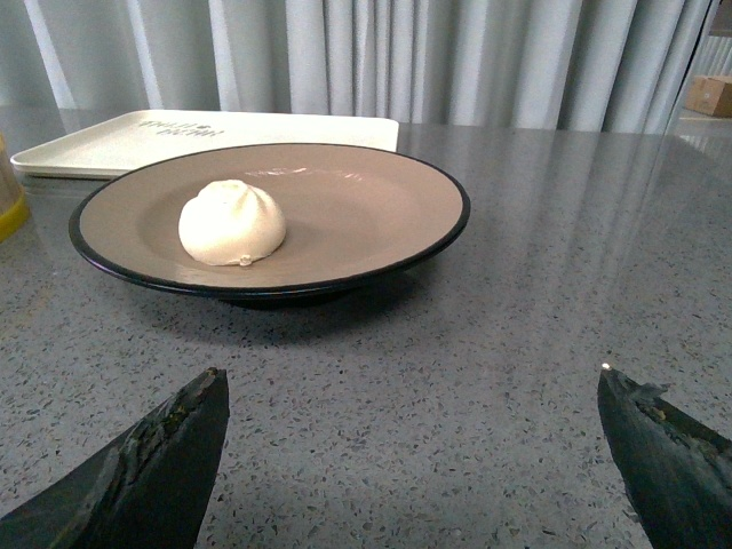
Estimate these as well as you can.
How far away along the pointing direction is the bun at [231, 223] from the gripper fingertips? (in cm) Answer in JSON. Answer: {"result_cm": 13.8}
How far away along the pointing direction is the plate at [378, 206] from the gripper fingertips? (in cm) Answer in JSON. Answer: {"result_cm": 21.5}
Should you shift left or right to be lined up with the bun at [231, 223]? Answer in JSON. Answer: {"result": "left"}
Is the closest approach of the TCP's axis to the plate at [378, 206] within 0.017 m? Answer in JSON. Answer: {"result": false}
